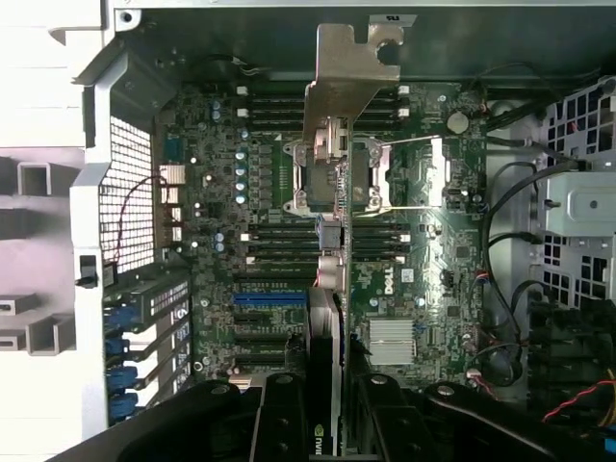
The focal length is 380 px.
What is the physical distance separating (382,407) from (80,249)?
0.654ft

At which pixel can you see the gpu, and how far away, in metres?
(327, 318), 0.134 metres

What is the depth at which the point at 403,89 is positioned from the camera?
33.9cm

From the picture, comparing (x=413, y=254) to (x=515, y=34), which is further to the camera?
(x=413, y=254)

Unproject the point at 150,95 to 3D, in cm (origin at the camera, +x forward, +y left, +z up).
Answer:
(28.3, 11.8, 10.5)

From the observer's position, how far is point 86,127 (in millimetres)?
229

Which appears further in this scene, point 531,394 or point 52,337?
point 52,337

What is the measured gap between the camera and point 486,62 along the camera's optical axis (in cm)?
31.4

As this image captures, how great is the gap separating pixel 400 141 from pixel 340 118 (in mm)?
239

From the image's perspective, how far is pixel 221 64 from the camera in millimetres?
320

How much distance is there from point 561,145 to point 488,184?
71 mm

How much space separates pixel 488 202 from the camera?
14.31 inches

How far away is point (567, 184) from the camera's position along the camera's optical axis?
0.279 meters

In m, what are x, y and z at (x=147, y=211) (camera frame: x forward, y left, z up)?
(0.319, 0.135, 0.020)

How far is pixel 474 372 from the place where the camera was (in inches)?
14.56

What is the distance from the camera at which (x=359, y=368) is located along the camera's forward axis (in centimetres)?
12.4

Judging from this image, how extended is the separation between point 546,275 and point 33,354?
0.496 metres

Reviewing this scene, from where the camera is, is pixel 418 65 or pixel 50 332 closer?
pixel 418 65
